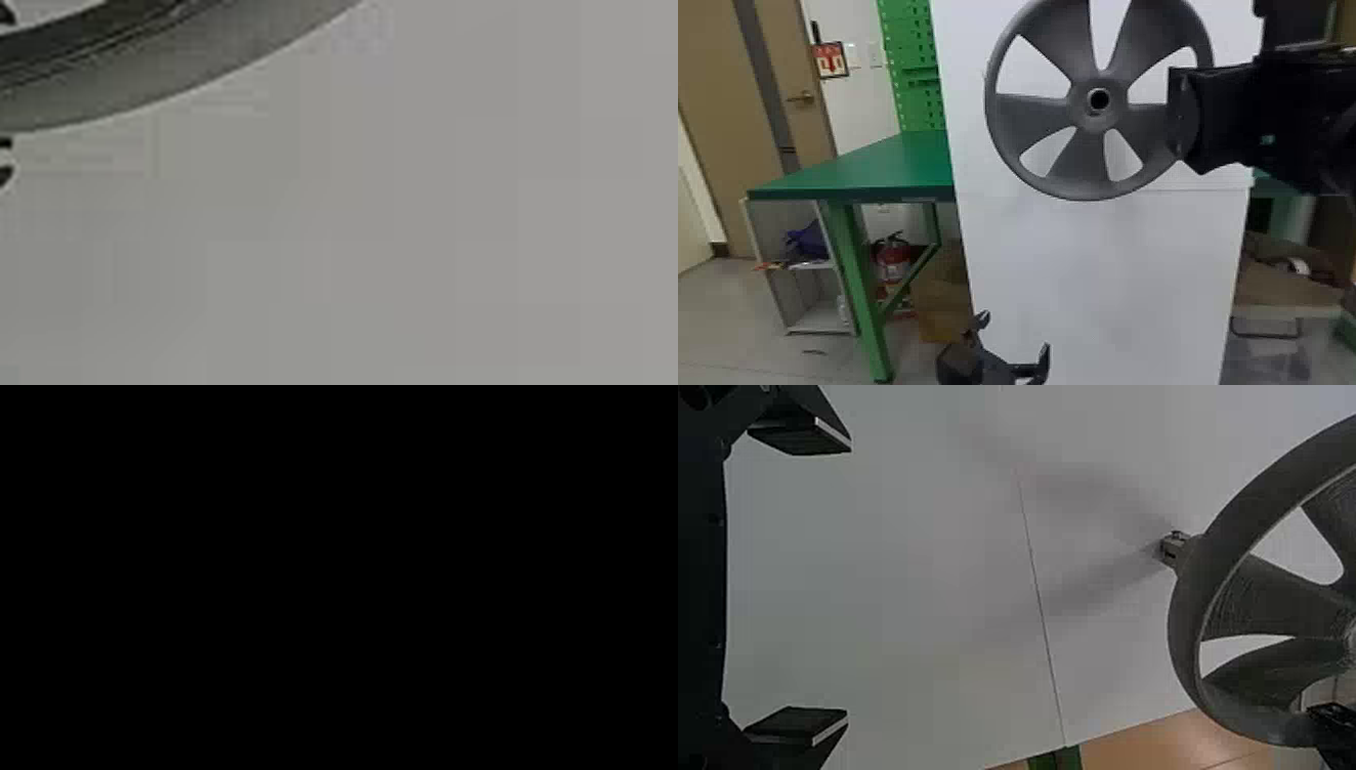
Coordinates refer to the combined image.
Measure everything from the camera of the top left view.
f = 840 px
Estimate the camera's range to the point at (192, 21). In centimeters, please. The point at (192, 21) sits about 10.8cm away.
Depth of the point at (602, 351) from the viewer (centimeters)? 36.0cm.
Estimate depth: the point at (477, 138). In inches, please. Looks like 14.2in.
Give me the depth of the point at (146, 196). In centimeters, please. 36.2cm or so.
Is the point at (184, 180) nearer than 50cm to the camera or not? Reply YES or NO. YES
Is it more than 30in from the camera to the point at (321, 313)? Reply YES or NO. NO
